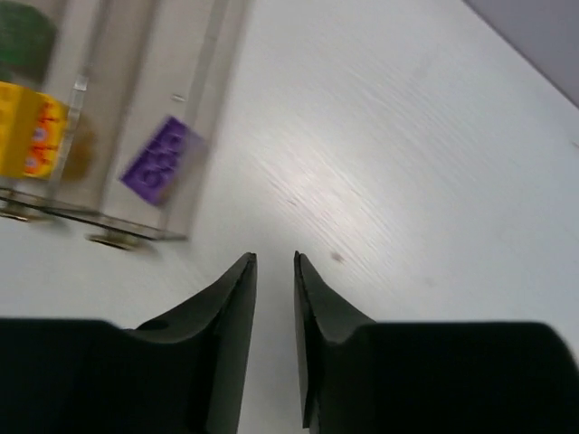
If you extend the line from the small green studded plastic brick seen at 27,32 through the purple lego seen at 151,174 beyond the purple lego seen at 151,174, does it keep heading left or right horizontally? right
The arm sets a ruler down so it separates the small green studded plastic brick seen at 27,32 from the purple lego seen at 151,174. Which side of the ruler is the small green studded plastic brick seen at 27,32 on in the image, right or left? left
